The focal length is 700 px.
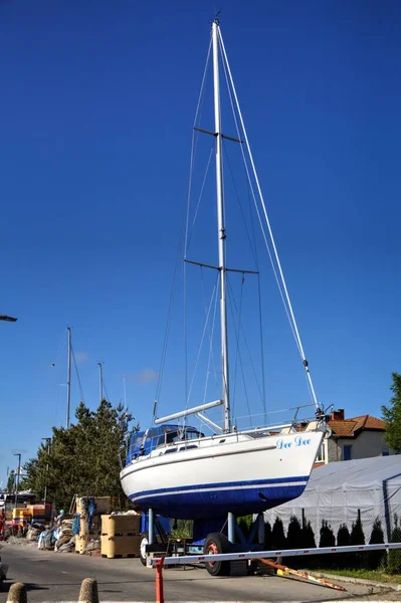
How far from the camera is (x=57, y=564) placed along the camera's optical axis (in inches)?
882

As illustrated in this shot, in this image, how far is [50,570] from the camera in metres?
20.1

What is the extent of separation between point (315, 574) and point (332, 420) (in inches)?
1640

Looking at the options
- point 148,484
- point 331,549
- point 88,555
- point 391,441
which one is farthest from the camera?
point 391,441

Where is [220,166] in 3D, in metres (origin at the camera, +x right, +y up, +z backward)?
(0.67, 4.48, -23.25)

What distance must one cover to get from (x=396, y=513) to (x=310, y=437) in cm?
511

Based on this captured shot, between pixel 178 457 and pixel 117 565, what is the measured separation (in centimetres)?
448

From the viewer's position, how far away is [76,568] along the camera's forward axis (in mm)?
20750

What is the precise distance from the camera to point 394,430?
42250 millimetres

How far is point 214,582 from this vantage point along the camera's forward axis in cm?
1684

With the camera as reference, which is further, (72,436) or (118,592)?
(72,436)

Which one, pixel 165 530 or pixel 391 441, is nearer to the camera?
pixel 165 530

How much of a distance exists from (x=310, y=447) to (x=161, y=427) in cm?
788

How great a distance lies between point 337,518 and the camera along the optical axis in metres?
23.0

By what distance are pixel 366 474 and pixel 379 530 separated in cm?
354

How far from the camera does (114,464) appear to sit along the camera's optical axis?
3809cm

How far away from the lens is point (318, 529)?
79.0ft

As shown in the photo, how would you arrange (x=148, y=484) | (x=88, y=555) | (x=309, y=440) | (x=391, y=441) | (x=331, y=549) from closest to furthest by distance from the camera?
(x=331, y=549) → (x=309, y=440) → (x=148, y=484) → (x=88, y=555) → (x=391, y=441)

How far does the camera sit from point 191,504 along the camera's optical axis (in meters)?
20.2

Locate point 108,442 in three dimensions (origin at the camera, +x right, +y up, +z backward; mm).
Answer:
(-5339, -8153, -40500)

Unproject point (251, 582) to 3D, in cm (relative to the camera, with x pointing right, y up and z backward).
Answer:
(123, -672, -1678)

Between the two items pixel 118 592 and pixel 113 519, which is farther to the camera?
pixel 113 519

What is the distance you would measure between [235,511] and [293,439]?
315 centimetres
